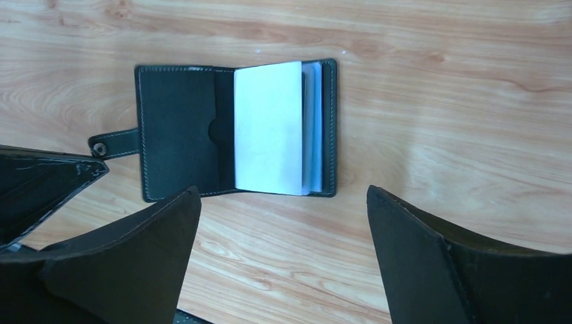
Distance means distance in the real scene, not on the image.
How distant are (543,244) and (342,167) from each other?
0.139 m

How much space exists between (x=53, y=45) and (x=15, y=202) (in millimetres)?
191

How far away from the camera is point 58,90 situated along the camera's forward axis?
301 millimetres

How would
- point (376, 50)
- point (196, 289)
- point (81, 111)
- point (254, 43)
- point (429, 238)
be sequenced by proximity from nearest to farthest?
point (429, 238) < point (376, 50) < point (254, 43) < point (196, 289) < point (81, 111)

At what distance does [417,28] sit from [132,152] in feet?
0.772

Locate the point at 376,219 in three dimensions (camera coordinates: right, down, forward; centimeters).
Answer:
(4.4, 2.8, 13.7)

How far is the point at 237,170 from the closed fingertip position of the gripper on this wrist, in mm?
89

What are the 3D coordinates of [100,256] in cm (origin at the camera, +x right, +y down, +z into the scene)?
(-4.5, 2.4, 7.1)

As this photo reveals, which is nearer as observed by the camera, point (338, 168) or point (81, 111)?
point (338, 168)

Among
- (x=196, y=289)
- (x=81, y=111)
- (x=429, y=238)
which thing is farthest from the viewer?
(x=81, y=111)

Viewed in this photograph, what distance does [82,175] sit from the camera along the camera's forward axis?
221 mm

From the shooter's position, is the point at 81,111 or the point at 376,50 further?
the point at 81,111

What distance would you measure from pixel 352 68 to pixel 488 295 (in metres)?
0.180

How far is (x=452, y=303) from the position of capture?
0.074m

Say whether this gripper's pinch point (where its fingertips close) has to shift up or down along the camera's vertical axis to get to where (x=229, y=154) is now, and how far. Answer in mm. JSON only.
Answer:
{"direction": "up", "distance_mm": 22}

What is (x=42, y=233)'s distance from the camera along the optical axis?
0.330 meters

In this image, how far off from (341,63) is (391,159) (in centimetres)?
8.0

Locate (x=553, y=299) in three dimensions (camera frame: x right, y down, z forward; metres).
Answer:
(0.047, 0.024, 0.050)

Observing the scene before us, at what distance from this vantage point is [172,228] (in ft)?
0.378

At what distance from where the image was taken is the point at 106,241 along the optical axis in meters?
0.080

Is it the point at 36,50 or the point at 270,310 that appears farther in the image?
the point at 36,50

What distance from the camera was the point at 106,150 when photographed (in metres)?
0.232

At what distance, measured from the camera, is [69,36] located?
290mm

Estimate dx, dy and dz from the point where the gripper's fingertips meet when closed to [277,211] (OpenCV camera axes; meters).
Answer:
(0.001, 0.025, 0.093)

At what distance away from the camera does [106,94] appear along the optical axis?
283 millimetres

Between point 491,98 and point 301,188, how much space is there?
140mm

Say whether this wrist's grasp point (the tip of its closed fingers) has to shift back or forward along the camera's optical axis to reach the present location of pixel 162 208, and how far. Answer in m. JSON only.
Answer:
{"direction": "back", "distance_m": 0.038}
